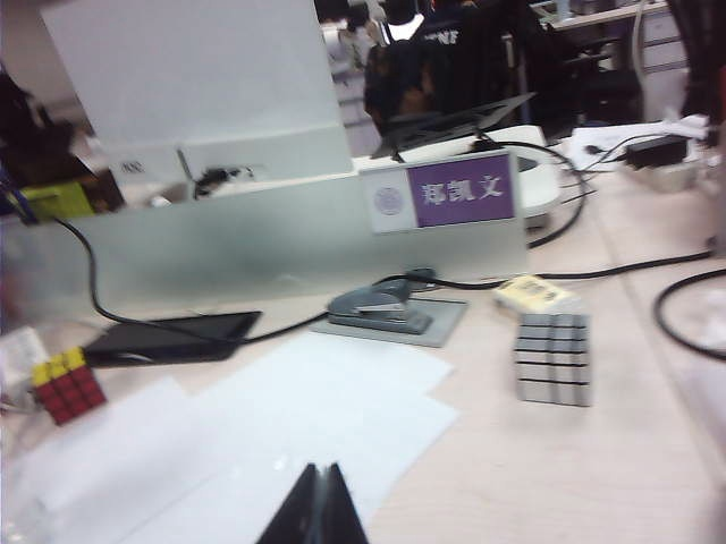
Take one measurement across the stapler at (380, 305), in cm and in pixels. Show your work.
Physical size ≈ 5.6 cm
Edges: (380, 283), (380, 329)
Apparent size = 329 - 283 = 46 px
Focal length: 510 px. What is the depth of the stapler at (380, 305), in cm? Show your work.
Distance from the camera = focal length · physical size / apparent size = 510 · 5.6 / 46 = 62.1 cm
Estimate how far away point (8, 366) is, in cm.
66.9
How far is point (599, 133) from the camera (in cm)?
110.8
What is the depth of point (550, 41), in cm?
308.1
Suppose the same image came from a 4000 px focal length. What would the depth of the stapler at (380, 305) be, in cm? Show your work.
Distance from the camera = focal length · physical size / apparent size = 4000 · 5.6 / 46 = 487.0 cm
